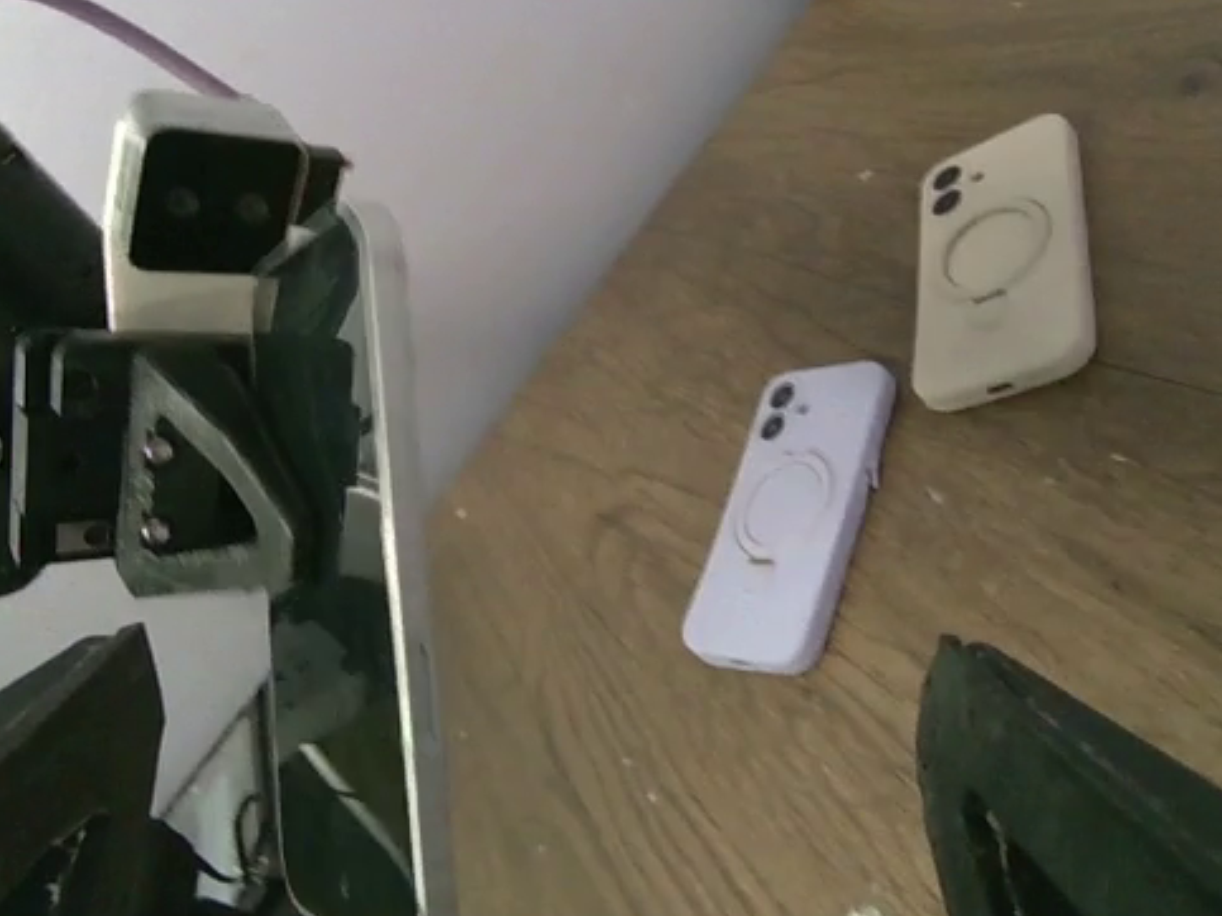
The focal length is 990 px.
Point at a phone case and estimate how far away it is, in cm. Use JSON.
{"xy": [808, 471], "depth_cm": 45.9}
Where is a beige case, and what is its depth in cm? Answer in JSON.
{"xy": [1005, 277], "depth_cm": 43.1}
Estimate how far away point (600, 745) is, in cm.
48.1
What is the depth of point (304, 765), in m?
0.215
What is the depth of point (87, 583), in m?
0.784
